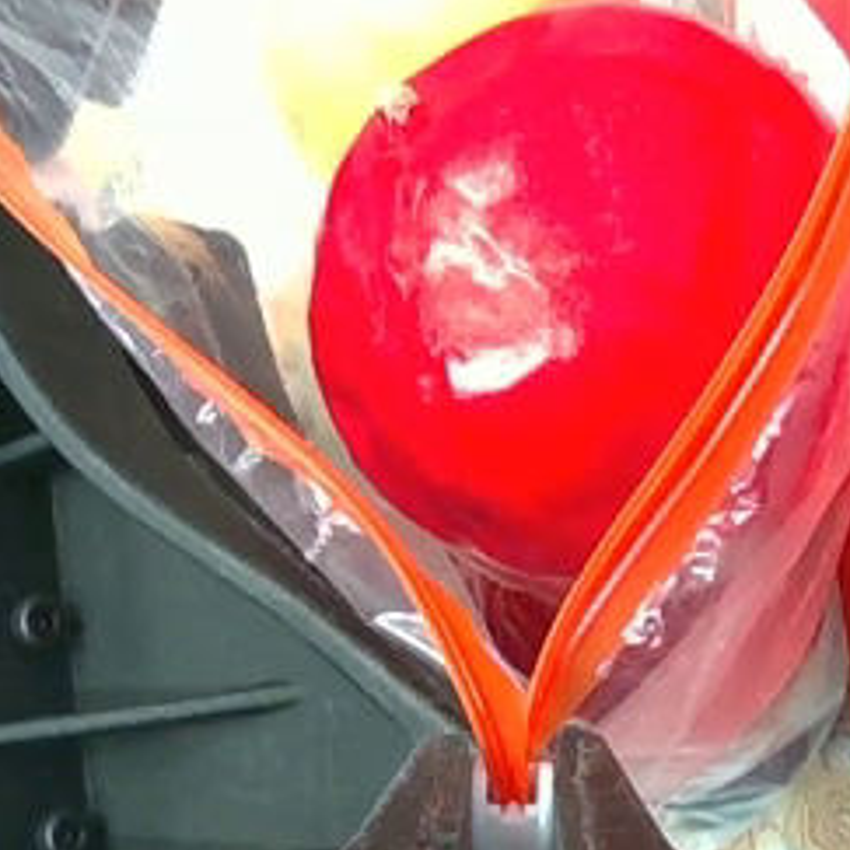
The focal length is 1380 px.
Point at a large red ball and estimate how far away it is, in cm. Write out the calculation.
Position in the image: (554, 232)
Endpoints: (385, 493), (684, 15)
Size in pixels = sqrt((684 - 385)^2 + (493 - 15)^2) = 564 px
Actual size ≈ 6.8 cm
Distance = focal length * actual size / size in pixels = 1380 * 6.8 / 564 = 16.6 cm
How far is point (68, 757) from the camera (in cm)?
19.1
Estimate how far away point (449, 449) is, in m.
0.167
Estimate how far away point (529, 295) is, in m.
0.162
